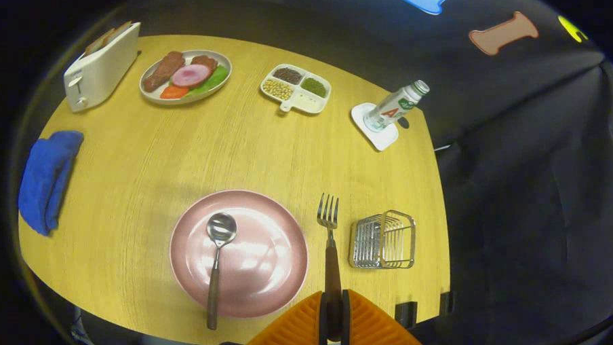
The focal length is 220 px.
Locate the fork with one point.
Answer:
[329, 245]

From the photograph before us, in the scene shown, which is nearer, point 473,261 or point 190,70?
point 190,70

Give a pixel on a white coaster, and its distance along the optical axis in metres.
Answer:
[386,138], 0.559 metres

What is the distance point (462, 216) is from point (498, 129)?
0.455 m

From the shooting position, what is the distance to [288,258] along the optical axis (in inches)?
12.36

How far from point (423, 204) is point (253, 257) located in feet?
1.511

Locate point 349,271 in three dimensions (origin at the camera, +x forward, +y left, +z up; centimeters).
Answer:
(35.5, -7.5, -20.7)

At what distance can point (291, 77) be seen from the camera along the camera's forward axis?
0.500m

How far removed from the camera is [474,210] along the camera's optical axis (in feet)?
2.188

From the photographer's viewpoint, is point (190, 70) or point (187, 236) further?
point (190, 70)

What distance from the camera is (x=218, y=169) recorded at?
34.5 centimetres

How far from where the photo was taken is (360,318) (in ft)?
0.283

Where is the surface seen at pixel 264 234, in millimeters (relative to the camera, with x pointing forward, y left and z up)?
(319, 66, -106)

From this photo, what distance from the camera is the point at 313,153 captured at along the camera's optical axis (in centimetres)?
44.3

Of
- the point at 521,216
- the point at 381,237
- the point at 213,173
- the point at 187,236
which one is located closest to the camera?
the point at 187,236

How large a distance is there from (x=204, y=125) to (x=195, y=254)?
251 millimetres

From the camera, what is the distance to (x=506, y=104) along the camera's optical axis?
0.539 metres

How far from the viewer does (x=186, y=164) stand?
0.324 metres

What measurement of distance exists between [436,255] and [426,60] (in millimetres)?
677
